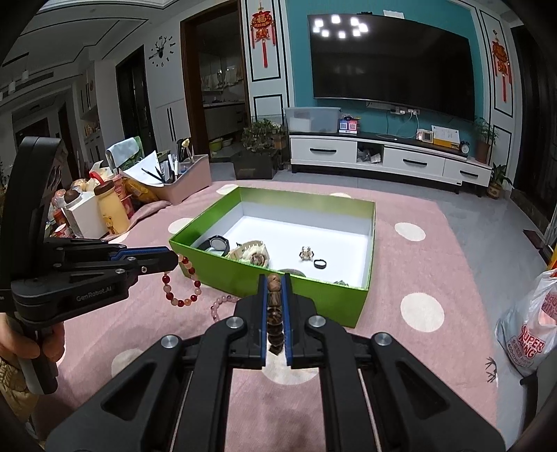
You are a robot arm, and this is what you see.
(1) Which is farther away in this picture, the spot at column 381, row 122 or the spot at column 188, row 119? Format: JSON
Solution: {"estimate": "spot at column 188, row 119"}
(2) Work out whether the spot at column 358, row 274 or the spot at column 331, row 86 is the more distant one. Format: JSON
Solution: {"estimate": "spot at column 331, row 86"}
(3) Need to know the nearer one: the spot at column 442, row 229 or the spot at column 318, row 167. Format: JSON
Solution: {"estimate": "spot at column 442, row 229"}
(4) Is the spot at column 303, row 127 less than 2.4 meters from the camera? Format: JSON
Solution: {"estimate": true}
